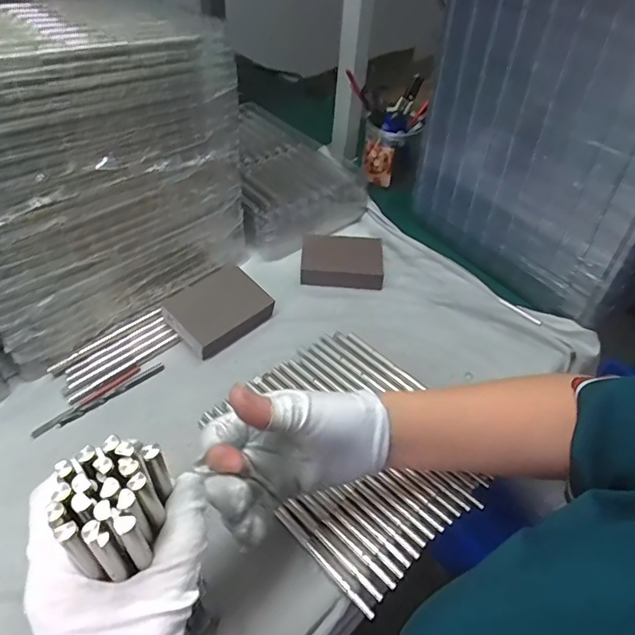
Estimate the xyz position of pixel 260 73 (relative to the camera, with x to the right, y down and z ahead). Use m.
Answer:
(-0.111, -0.471, 0.983)

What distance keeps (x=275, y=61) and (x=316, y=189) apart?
1.479 ft

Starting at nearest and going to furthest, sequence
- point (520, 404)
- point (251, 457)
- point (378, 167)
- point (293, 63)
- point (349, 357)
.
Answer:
point (251, 457), point (520, 404), point (349, 357), point (378, 167), point (293, 63)

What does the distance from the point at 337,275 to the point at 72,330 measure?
0.28m

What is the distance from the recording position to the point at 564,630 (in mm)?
218

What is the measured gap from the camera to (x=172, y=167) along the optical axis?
1.583 ft

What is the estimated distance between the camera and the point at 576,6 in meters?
0.38

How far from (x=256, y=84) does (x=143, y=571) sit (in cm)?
95.6

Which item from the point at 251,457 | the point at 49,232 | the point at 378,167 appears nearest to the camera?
the point at 251,457

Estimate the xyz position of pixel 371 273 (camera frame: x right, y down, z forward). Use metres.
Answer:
(0.062, -0.051, 0.586)

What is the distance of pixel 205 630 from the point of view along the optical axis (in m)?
0.35

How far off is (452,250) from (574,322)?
174mm

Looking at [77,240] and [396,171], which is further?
[396,171]

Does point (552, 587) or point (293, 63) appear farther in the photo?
point (293, 63)

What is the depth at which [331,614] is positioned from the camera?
36.8 centimetres

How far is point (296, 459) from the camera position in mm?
326

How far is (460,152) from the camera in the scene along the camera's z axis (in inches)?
22.31

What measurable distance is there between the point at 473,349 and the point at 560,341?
0.09m

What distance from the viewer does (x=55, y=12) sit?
44.1 cm

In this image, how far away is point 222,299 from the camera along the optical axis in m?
0.59

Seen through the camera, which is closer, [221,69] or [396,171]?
[221,69]

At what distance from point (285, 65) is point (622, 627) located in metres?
0.96

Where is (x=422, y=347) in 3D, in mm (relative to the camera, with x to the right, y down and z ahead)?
(111, 32, 535)
